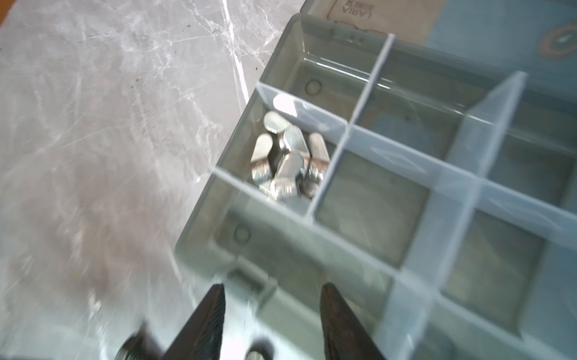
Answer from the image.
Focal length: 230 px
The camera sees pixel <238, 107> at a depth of 22.2 centimeters.
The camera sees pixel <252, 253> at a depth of 19.8 centimeters.
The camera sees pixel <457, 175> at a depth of 13.2 centimeters.
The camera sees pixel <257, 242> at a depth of 19.8 centimeters.
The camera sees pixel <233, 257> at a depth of 19.5 centimeters.
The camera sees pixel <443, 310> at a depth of 17.2 centimeters.
